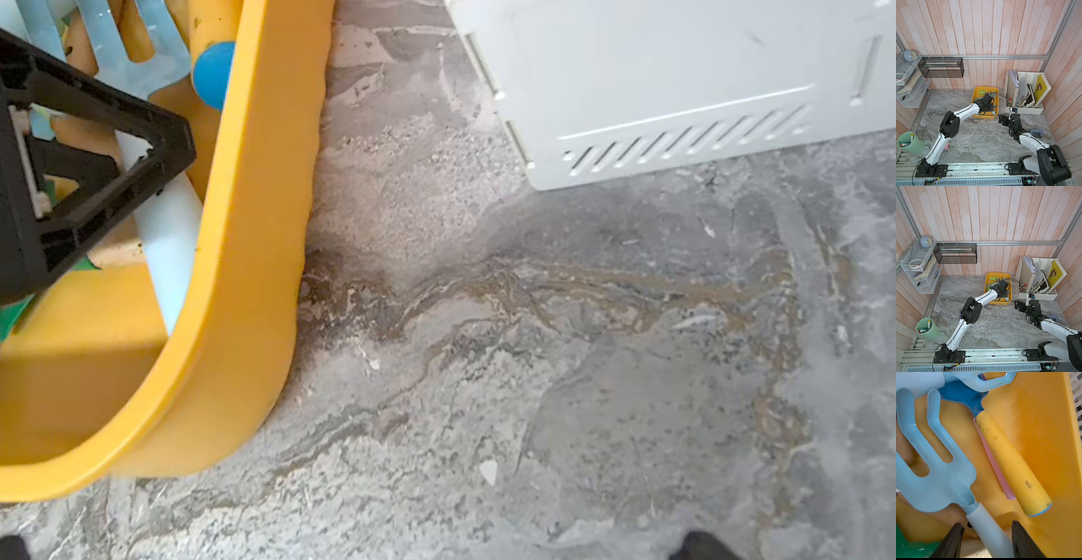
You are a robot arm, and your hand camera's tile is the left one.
With the point at x=137, y=414 set to zero depth, the point at x=118, y=529 sits at 7.5 cm.
The point at x=376, y=253 has a depth from the camera of 23.0 cm.
Measured from the camera, the farther of the point at x=800, y=33 and the point at x=460, y=493 is the point at x=460, y=493.
The estimated depth of the point at x=417, y=530 from the camera is 19.7 cm.
As the crow flies, the point at x=417, y=530 to the point at x=460, y=493 is 1.6 cm.
From the viewpoint of this photo, the point at x=557, y=544 is 18.5 cm away.
